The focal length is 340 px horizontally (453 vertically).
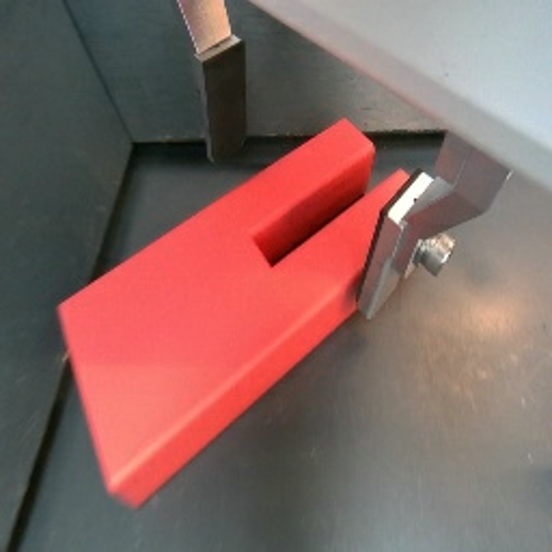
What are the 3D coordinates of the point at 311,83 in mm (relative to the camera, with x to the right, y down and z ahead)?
(24, -83, 191)

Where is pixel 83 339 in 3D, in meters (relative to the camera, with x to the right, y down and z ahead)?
(-0.068, 0.017, 0.123)

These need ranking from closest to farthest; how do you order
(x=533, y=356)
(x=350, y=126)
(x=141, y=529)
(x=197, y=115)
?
(x=141, y=529)
(x=533, y=356)
(x=350, y=126)
(x=197, y=115)

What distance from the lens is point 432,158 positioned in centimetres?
19.9

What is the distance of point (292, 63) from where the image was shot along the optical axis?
19.0cm

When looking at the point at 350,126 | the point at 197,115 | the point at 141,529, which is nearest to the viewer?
the point at 141,529

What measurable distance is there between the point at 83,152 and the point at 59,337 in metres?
0.07

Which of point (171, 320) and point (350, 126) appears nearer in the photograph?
point (171, 320)

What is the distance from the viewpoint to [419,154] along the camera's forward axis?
7.92 inches

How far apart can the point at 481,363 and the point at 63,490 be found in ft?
0.55

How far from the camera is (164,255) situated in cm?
13.9

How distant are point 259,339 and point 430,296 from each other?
0.09 m

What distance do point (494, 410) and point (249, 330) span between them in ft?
0.32

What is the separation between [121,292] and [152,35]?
12.4 centimetres

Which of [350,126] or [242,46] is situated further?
[350,126]

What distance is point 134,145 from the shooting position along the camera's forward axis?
0.21 m

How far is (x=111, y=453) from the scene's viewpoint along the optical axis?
0.342 ft

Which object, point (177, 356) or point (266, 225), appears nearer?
point (177, 356)

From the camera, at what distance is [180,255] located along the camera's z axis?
0.14m

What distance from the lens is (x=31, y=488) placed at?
12.2 cm

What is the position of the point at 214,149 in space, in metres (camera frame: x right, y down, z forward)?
(-0.027, -0.048, 0.166)

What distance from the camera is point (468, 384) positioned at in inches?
5.34

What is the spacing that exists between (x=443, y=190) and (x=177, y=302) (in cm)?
9.5
